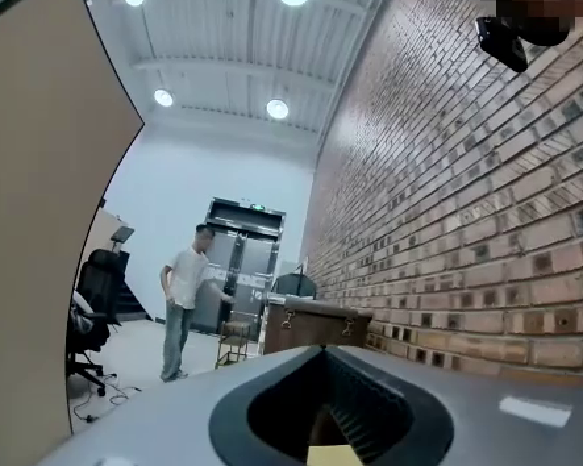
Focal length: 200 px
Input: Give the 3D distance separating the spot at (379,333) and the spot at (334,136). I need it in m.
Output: ~3.4 meters
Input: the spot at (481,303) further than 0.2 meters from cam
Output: yes
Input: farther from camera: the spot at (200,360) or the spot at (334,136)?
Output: the spot at (334,136)
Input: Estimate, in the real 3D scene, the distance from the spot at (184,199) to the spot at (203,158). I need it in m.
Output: ~1.2 meters
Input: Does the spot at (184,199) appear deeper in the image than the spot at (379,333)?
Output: yes
